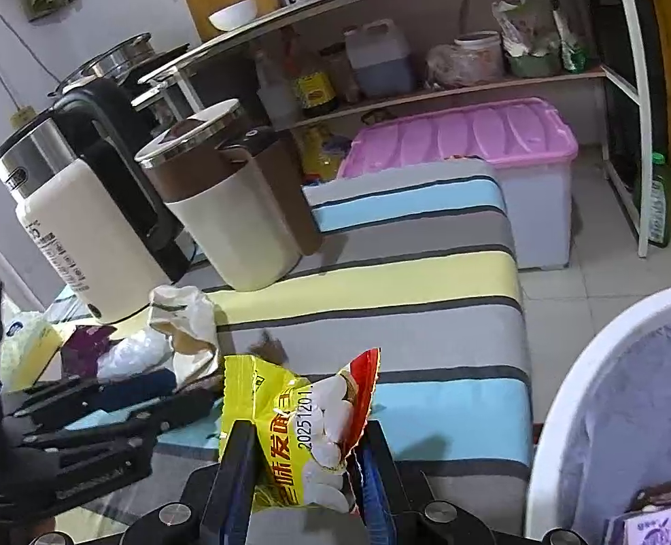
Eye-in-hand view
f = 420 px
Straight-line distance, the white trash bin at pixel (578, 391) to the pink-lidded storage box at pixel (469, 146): 0.780 m.
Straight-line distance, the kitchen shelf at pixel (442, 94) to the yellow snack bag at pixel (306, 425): 1.105 m.
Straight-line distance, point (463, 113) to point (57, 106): 0.959 m.
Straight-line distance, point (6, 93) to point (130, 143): 1.355 m.
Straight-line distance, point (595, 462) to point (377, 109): 1.194 m.
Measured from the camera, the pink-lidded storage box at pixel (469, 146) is 0.846 m away.
